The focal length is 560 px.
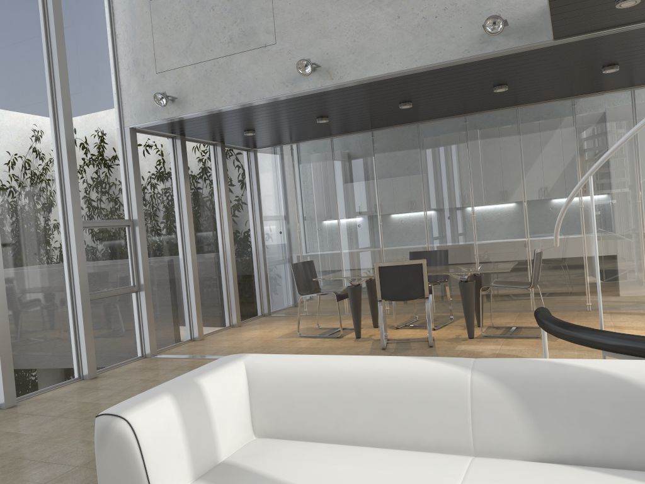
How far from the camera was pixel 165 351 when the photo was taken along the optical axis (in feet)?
22.3

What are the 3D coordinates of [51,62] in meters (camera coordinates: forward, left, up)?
(5.64, 2.73, 1.81)

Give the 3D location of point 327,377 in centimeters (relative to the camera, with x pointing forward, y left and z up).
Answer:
(250, -2, -61)

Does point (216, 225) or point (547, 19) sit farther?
point (216, 225)

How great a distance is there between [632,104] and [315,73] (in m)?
4.05

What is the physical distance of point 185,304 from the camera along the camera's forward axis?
7.32 m

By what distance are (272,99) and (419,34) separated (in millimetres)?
1590

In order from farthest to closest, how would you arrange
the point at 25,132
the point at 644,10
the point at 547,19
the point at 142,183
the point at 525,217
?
the point at 525,217 > the point at 142,183 > the point at 25,132 > the point at 547,19 > the point at 644,10

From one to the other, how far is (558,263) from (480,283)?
4.45 ft

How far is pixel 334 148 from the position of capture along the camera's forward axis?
842cm

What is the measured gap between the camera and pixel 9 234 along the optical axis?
512 cm

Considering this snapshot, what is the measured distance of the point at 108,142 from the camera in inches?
248

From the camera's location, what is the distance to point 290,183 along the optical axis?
28.6 ft

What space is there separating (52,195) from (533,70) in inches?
194

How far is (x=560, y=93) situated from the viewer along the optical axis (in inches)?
264

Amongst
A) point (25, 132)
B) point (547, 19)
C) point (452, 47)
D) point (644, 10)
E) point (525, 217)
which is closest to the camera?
point (644, 10)

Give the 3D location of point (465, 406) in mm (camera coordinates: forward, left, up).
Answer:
(2228, -569, -657)

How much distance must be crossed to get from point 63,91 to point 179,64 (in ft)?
4.00

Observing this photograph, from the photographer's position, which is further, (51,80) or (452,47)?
(51,80)

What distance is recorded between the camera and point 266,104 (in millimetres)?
5973

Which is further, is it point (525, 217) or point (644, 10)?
point (525, 217)

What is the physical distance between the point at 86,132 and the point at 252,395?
4472 mm

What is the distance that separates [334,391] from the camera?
2468 millimetres
